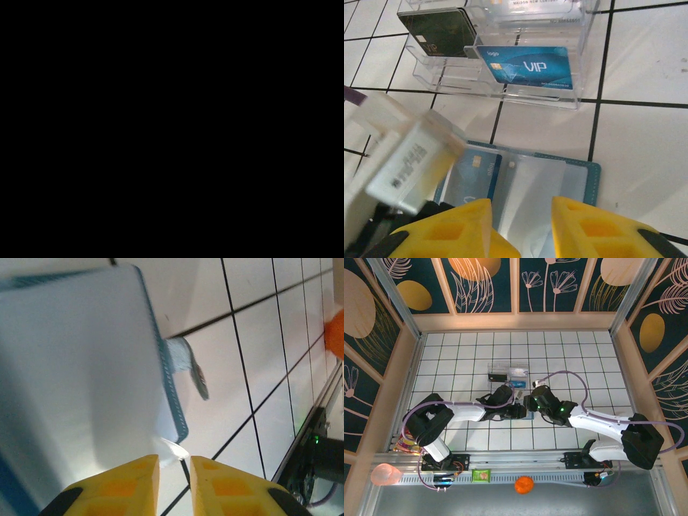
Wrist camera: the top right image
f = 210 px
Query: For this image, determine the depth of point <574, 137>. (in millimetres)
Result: Point <574, 137> sits about 192 mm away.
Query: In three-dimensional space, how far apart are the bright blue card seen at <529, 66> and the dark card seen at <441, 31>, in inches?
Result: Just about 4.0 in.
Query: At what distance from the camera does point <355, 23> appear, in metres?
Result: 0.417 m from the camera.
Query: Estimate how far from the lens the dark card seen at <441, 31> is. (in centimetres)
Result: About 21.5 cm from the camera.
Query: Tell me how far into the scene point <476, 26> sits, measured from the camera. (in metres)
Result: Close to 0.204 m.
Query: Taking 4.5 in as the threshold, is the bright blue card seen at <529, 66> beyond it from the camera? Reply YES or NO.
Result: YES
